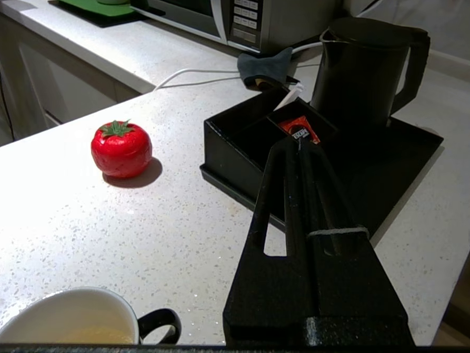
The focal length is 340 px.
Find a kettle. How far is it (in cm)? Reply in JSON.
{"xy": [368, 43], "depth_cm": 44.6}
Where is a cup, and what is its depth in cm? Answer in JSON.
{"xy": [82, 315], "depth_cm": 24.2}
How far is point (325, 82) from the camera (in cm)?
51.2
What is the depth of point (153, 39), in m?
0.869
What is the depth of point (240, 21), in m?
0.757
